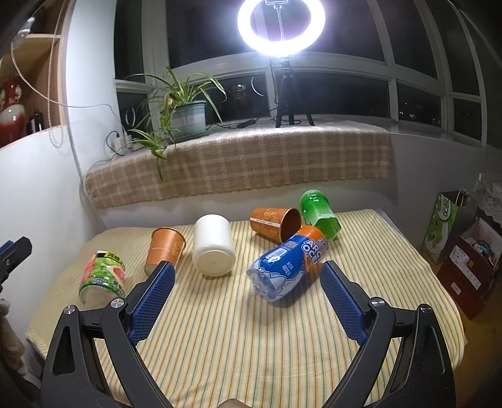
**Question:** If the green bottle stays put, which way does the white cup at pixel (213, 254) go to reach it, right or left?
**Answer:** Right.

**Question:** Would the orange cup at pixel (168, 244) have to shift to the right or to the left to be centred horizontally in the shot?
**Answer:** Right.

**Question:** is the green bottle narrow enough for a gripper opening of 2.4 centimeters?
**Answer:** No.

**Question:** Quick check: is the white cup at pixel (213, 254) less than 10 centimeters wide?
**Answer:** Yes.

